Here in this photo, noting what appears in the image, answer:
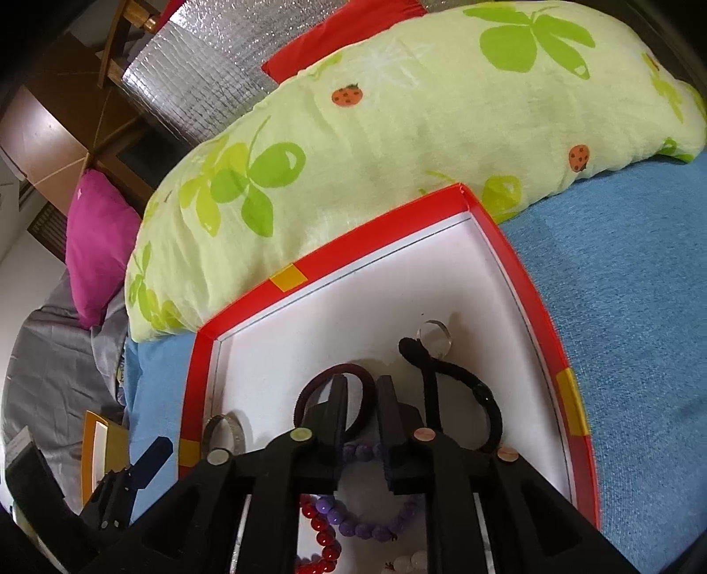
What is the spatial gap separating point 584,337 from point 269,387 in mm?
199

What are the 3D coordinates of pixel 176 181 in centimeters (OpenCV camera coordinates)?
(-23.2, -16.6, 25.9)

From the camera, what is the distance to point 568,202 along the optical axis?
0.13m

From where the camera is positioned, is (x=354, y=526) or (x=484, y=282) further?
(x=484, y=282)

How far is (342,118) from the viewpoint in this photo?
0.13 metres

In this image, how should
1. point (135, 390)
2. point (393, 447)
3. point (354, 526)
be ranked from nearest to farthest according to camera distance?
point (393, 447) → point (354, 526) → point (135, 390)

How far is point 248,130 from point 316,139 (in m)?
0.07

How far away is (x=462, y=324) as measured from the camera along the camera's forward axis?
0.13 m

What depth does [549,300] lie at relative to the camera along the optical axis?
115mm

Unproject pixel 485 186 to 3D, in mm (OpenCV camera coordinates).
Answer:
(76, -75, 138)

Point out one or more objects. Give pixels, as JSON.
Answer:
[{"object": "black hair tie", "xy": [468, 397]}, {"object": "small clear ring", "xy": [435, 337]}]

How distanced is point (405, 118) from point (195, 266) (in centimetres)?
21.2

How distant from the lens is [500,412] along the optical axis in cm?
10.2

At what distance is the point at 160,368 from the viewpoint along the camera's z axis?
35.4 centimetres

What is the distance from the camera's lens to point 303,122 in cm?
14.0

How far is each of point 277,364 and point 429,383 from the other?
0.12m

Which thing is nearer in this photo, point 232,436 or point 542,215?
point 542,215

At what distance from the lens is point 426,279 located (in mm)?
154
